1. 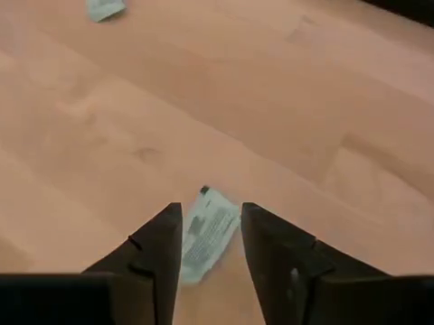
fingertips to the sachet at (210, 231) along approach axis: 6 cm
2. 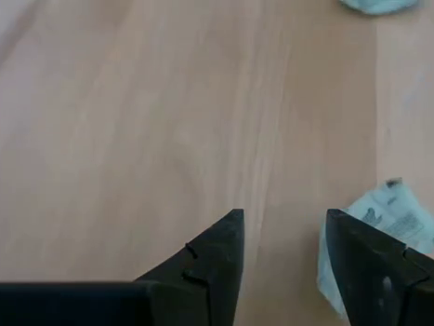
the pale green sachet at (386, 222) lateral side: Right
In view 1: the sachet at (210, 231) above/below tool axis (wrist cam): Down 5 cm
